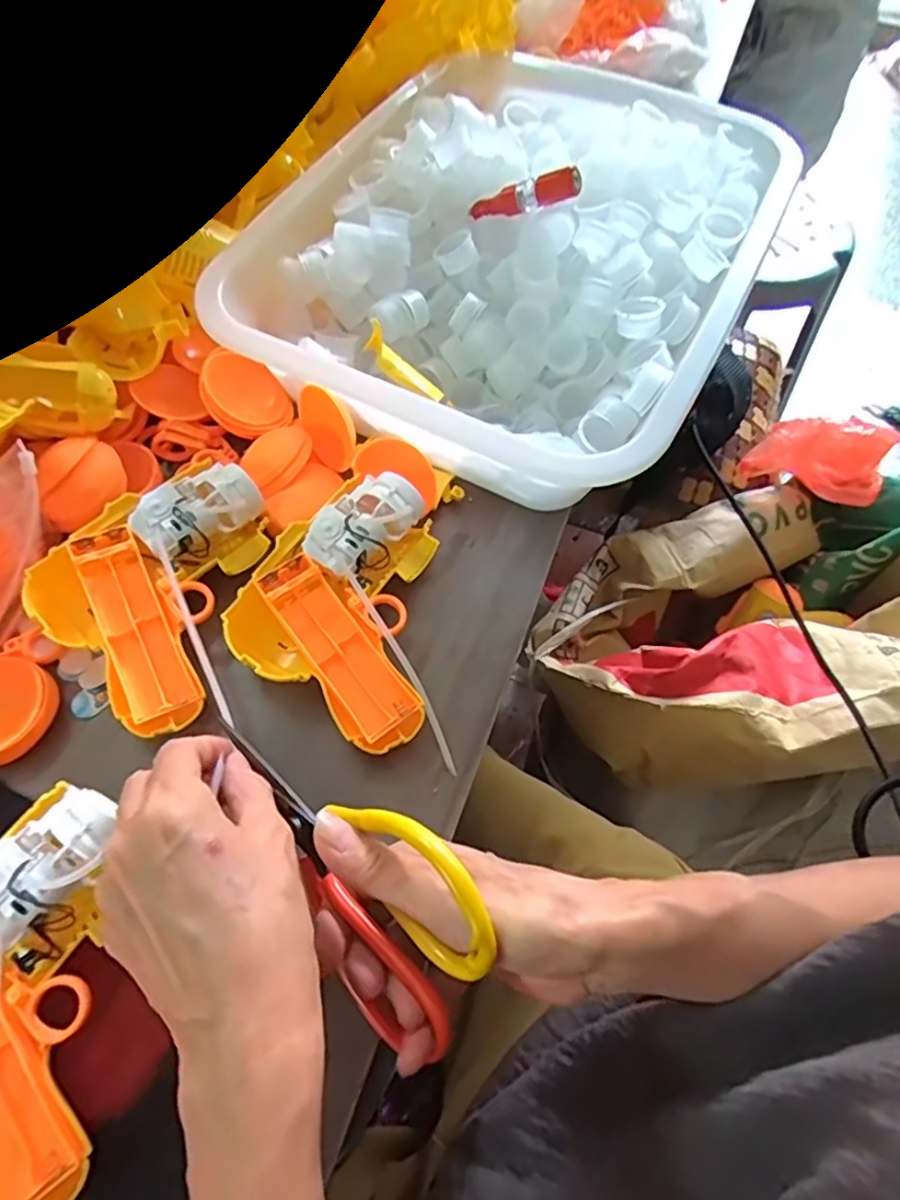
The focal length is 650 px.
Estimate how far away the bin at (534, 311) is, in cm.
46.4
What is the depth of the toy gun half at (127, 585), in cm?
36.4
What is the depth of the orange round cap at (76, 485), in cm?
40.4
